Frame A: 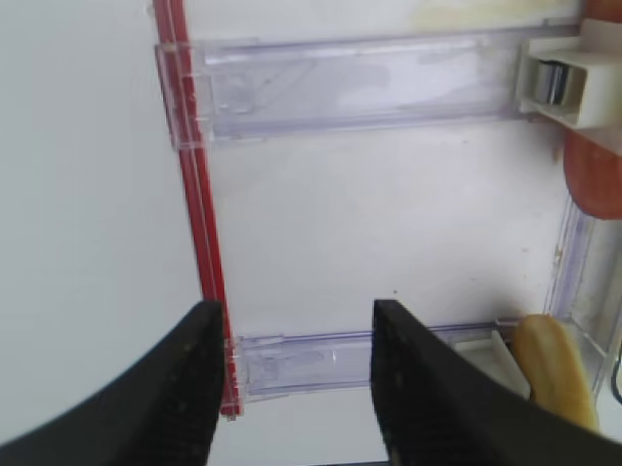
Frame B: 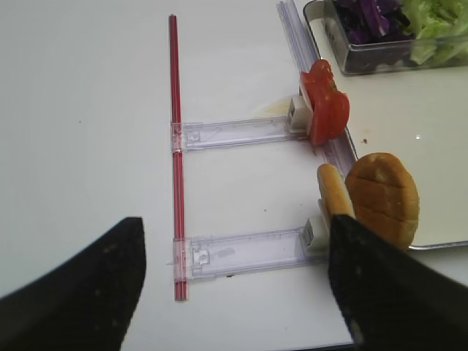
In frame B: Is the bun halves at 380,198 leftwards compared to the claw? No.
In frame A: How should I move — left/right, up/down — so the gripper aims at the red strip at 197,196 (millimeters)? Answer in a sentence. You'd go 41 mm left and 3 mm up.
